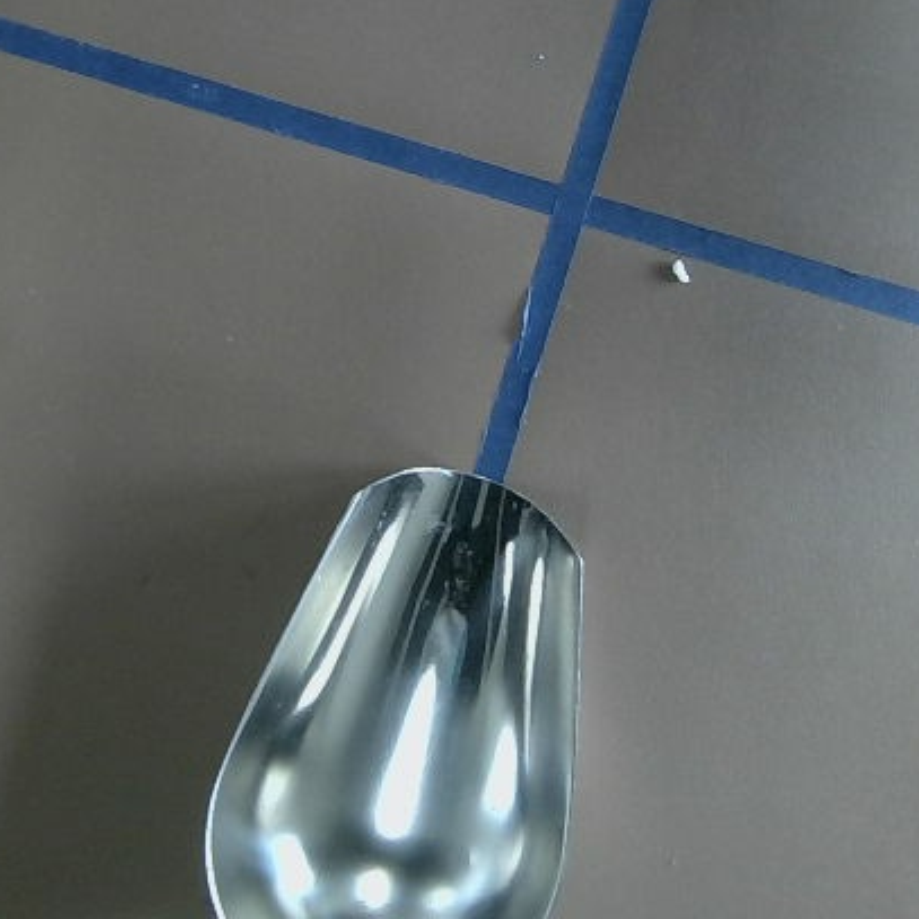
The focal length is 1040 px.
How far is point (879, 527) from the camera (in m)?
0.318
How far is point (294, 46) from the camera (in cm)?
32.3
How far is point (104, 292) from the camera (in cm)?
32.2
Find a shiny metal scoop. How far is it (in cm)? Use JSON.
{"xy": [391, 784], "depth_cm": 29.2}
